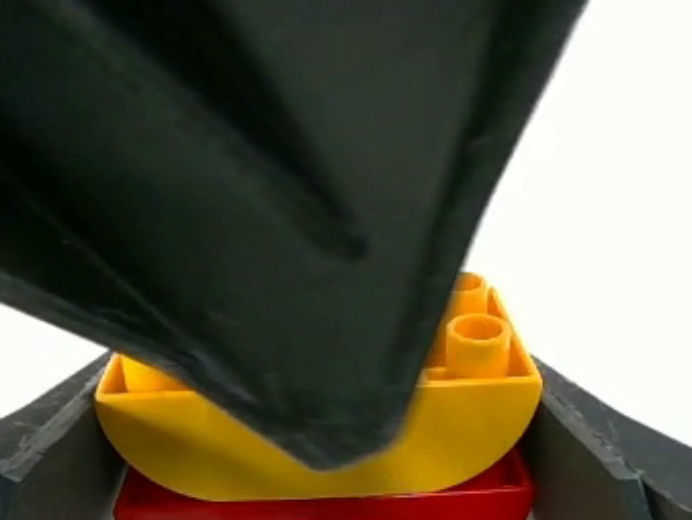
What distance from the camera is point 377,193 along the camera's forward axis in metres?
0.070

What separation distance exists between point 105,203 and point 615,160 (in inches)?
10.96

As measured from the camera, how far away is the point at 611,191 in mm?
315

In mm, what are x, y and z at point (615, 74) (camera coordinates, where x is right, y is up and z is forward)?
(106, 73, 322)

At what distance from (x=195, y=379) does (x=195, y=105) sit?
1.39 inches

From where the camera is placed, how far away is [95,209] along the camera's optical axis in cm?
7.1

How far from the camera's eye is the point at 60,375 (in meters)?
0.310

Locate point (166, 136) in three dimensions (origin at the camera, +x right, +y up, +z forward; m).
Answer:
(-0.015, 0.010, 0.065)

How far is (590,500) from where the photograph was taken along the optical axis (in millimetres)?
93

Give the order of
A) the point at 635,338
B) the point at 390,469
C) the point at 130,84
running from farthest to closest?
1. the point at 635,338
2. the point at 390,469
3. the point at 130,84

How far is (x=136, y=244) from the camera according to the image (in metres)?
0.074

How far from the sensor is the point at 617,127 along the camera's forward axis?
31.9cm

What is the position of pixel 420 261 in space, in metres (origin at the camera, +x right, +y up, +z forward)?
(0.007, 0.000, 0.075)

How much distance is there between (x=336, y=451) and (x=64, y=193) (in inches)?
1.78

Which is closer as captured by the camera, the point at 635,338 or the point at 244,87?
the point at 244,87

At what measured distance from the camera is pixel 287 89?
0.063m

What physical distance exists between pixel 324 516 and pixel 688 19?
0.280m

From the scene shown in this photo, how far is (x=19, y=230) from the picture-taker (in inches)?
2.67

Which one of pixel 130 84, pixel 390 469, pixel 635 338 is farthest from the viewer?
pixel 635 338

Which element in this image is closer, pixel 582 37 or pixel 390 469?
pixel 390 469

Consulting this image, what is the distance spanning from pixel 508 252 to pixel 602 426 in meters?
0.214

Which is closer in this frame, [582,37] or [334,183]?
[334,183]

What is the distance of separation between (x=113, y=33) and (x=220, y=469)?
0.260 feet
